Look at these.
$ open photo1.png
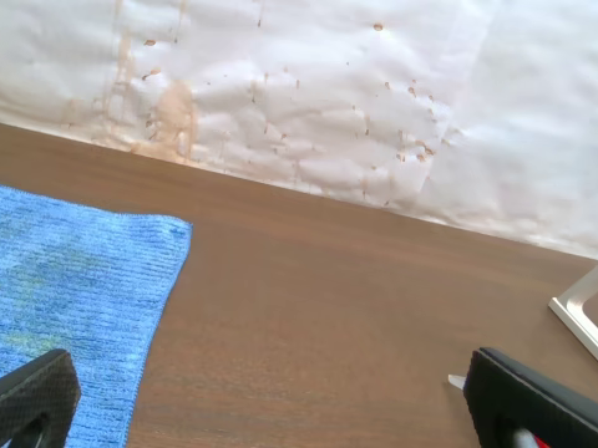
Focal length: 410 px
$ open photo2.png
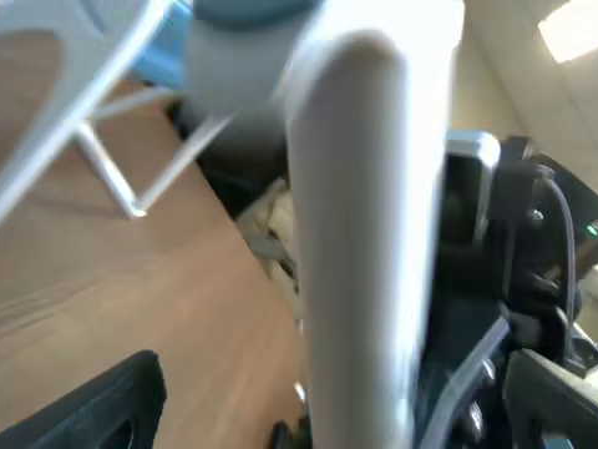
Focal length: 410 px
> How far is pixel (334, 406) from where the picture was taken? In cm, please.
I'd say 11.6 cm.
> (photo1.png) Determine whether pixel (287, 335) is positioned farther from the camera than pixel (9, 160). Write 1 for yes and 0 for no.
0
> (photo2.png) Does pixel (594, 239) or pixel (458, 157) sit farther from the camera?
Pixel (594, 239).
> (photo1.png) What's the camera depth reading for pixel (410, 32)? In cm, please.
Its depth is about 54.1 cm.
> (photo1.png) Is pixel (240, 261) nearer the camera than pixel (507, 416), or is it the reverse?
Pixel (507, 416) sits closer.
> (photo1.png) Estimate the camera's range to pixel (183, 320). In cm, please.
I'd say 32.6 cm.
